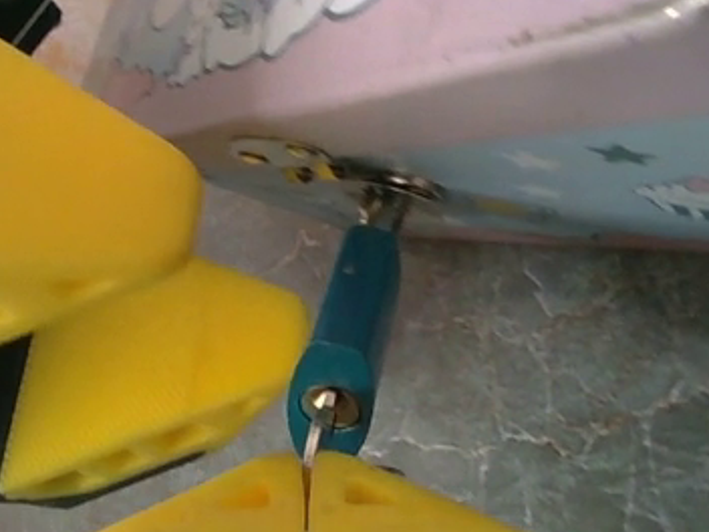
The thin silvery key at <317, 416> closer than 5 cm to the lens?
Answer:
No
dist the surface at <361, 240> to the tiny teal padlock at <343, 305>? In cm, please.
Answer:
roughly 1.2 cm
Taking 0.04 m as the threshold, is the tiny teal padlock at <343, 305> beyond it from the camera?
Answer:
Yes
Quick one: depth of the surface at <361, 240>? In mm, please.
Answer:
It's about 113 mm away.
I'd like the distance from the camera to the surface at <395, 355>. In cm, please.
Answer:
Depth: 18.9 cm.
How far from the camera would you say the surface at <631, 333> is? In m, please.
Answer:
Roughly 0.138 m.
